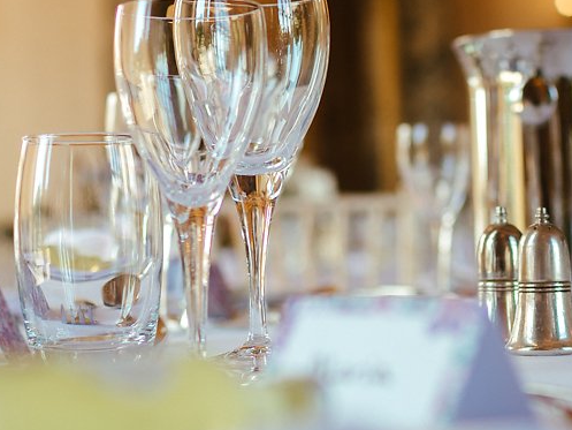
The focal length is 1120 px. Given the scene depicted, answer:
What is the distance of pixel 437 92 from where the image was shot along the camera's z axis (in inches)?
222

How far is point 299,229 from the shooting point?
2459 millimetres

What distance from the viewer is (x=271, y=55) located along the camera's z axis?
671 millimetres

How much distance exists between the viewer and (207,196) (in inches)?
26.9

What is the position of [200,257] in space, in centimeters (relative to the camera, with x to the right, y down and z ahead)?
(-5, 3, 69)

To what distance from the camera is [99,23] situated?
18.9 feet

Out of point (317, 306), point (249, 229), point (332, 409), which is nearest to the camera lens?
point (332, 409)

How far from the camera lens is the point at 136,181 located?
75 centimetres

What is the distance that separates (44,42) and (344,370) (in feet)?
18.5

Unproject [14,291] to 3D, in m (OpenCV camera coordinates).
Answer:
(-0.30, 0.08, 1.26)

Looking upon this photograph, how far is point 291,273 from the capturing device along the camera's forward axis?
7.89 ft

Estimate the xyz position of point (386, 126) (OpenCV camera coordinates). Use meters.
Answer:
(0.52, -0.46, 5.76)

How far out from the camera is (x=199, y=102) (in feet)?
2.15

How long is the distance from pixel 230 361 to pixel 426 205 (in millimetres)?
828

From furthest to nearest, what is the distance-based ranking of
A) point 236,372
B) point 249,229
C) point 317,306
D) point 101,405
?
point 249,229, point 236,372, point 317,306, point 101,405

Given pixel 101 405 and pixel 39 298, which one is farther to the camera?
pixel 39 298

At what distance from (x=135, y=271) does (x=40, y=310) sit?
63 mm

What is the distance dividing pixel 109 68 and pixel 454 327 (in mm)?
5322

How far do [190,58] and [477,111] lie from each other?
408 millimetres

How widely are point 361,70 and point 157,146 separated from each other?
5.24 meters

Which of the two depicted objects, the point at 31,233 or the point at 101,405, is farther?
the point at 31,233

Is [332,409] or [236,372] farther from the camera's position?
[236,372]

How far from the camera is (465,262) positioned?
1333 mm
